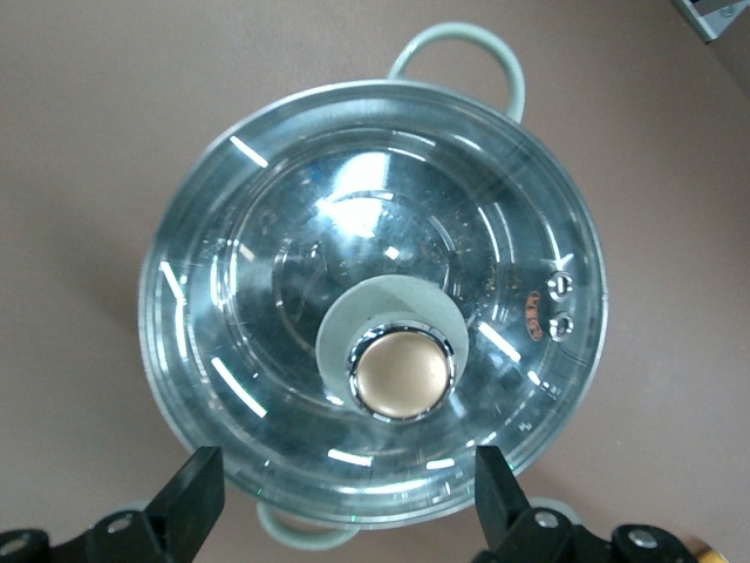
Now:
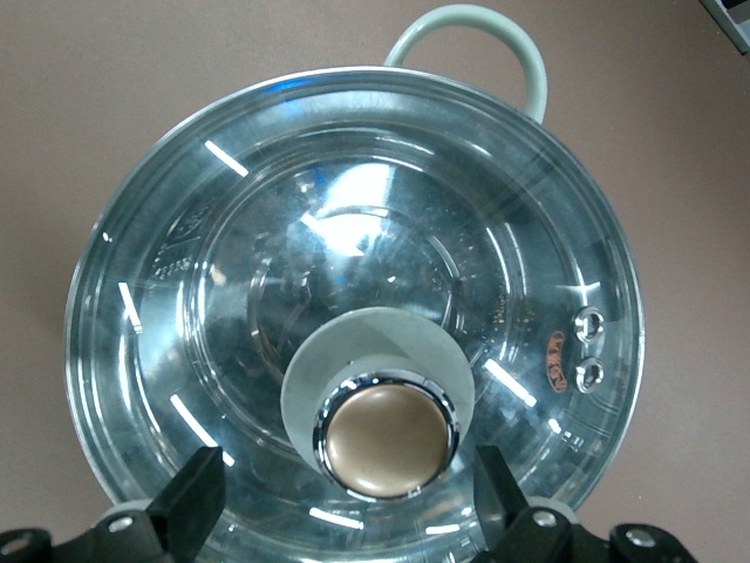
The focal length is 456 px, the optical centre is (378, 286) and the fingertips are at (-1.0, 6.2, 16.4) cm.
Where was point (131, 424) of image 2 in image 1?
[188, 377]
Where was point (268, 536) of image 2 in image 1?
[298, 469]
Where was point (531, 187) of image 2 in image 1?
[512, 173]
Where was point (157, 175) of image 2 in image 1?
[208, 173]
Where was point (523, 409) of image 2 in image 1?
[507, 355]
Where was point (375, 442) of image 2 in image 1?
[392, 377]
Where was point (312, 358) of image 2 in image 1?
[340, 316]
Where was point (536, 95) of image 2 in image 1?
[515, 97]
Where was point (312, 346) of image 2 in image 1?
[340, 307]
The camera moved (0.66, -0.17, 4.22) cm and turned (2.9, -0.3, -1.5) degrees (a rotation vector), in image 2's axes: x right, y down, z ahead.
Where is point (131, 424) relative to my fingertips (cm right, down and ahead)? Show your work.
In image 1: (188, 377)
Lens distortion: small
Corrected for the turn = (188, 377) rotated by (-2.9, 0.3, 1.5) degrees = (186, 396)
Parallax in x = 186 - 131 = 55 px
Pixels from centre = 186 - 378 = -192 px
Depth = (focal length · move right - pixels from centre · move ahead) / parallax = (456 · 0.66 - (-192) · 4.22) / 55 = (300.96 - (-810.24)) / 55 = 1111.2 / 55 = 20.2 cm
Right of the camera ≈ -11.1 cm
Down from the camera ≈ 6.2 cm
From the fingertips = (right, down, depth) - fingertips = (-11.1, 6.2, 20.2) - (-1.0, 6.2, 16.4) = (-10.1, 0.0, 3.8) cm
Between the fingers? no
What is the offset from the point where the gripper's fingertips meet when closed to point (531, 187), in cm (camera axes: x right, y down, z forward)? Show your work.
In image 1: (512, 173)
Lens distortion: small
Corrected for the turn = (512, 173) rotated by (-2.9, 0.3, 1.5) degrees = (516, 201)
Parallax in x = 516 - 531 = -15 px
Pixels from centre = 516 - 378 = 138 px
Depth = (focal length · move right - pixels from centre · move ahead) / parallax = (456 · 0.66 - 138 · 4.22) / (-15) = (300.96 - 582.36) / (-15) = -281.4 / (-15) = 18.8 cm
Right of the camera = (x - centre x) · depth / focal length = (531 - 378) · 18.8 / 456 = 6.3 cm
Down from the camera = (y - centre y) · depth / focal length = (187 - 286) · 18.8 / 456 = -4.1 cm
From the fingertips = (right, down, depth) - fingertips = (6.3, -4.1, 18.8) - (-1.0, 6.2, 16.4) = (7.3, -10.3, 2.4) cm
Between the fingers? no
